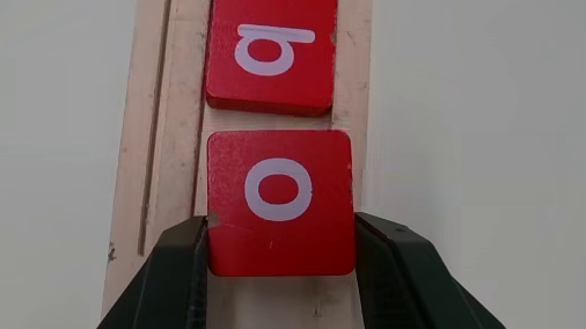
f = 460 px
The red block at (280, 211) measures 3cm across.
